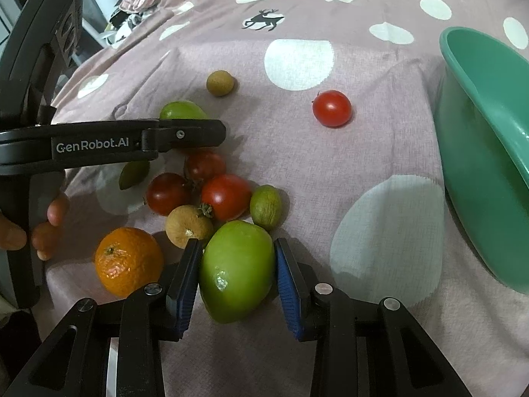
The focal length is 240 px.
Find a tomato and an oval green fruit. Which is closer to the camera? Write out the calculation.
Tomato: at (332, 110), depth: about 15.1 cm
Oval green fruit: at (237, 266), depth: about 9.6 cm
Compare the depths: 9.6 < 15.1
Answer: oval green fruit
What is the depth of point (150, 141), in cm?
9.8
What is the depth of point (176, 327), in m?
0.066
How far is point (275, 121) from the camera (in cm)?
18.4
